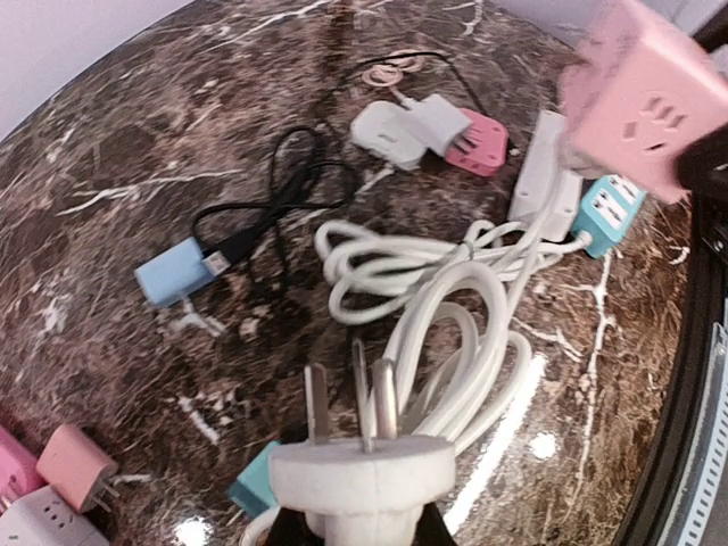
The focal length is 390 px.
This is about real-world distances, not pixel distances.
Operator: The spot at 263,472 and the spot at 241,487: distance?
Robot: 16 mm
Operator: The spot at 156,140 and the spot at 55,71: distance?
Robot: 219 mm
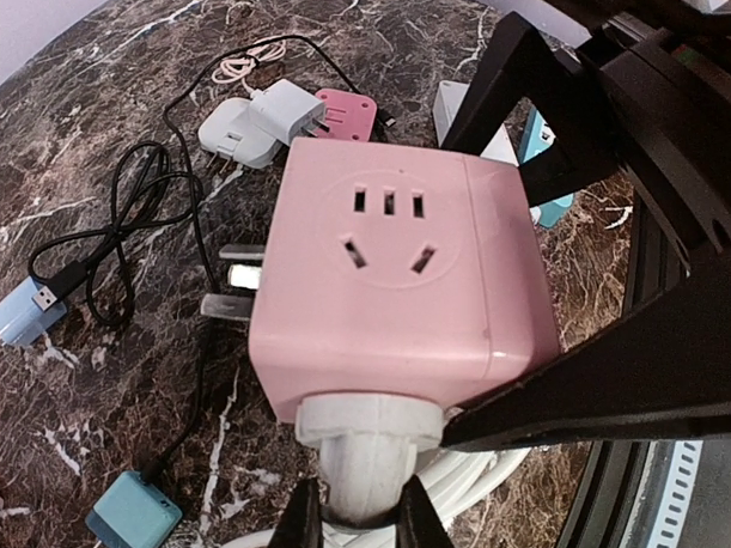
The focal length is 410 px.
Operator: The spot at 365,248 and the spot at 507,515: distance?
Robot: 233 mm
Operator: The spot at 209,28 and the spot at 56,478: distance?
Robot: 452 mm
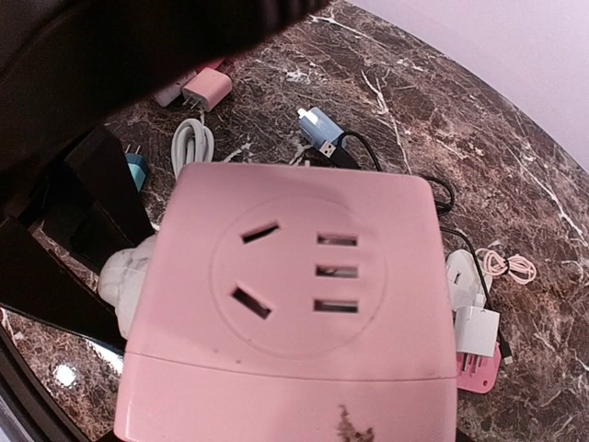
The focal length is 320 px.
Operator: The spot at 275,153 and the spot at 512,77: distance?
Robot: 440 mm
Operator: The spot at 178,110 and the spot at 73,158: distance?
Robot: 305 mm
